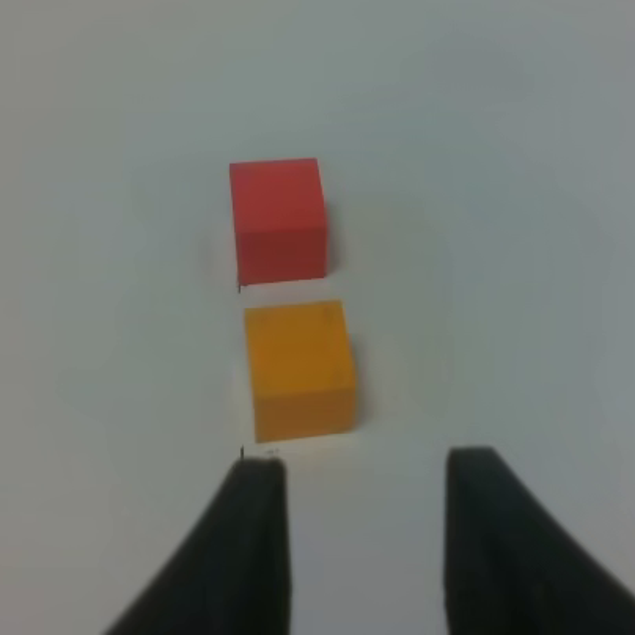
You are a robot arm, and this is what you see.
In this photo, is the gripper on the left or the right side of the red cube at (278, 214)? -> Right.
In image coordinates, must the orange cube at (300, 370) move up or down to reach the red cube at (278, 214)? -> Up.
